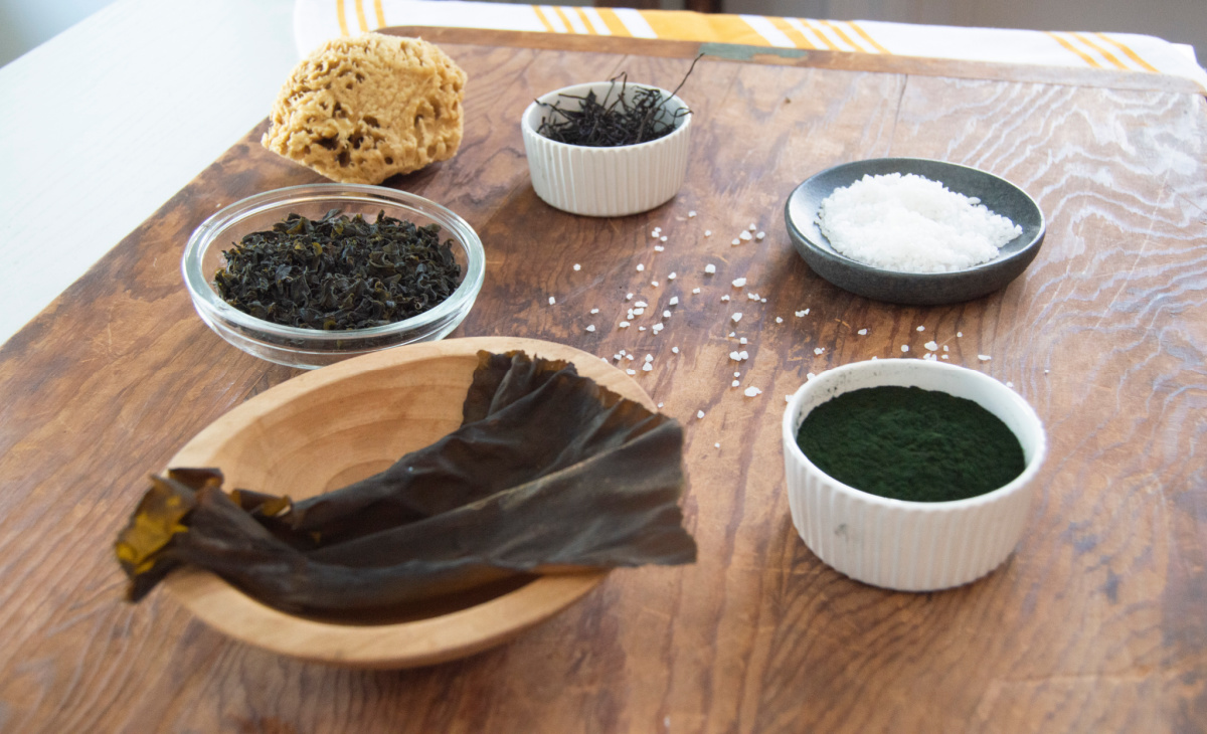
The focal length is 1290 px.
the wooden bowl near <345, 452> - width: 145 millimeters
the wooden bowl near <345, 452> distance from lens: 441 millimeters
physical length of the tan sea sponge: 100 millimeters
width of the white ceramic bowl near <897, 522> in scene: 74 millimeters
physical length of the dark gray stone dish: 106 millimeters
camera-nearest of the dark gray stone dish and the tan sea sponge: The dark gray stone dish
